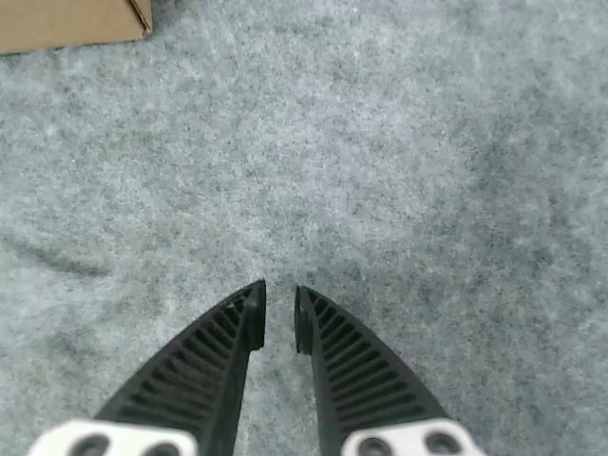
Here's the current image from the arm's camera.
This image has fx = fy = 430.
camera to pixel (390, 180) distance pls
Tell me briefly. The z-distance from the camera to pixel (390, 180) is 151 millimetres.
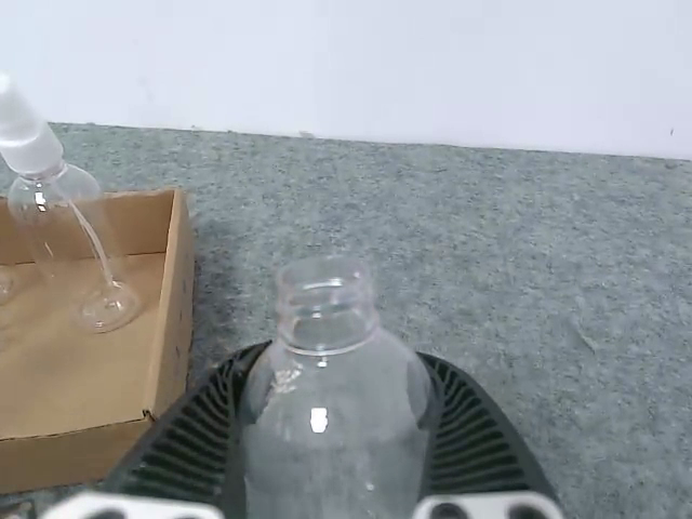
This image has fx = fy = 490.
camera to pixel (617, 220) distance pls
Tell me briefly. The z-distance from the camera to pixel (617, 220) is 338 millimetres.
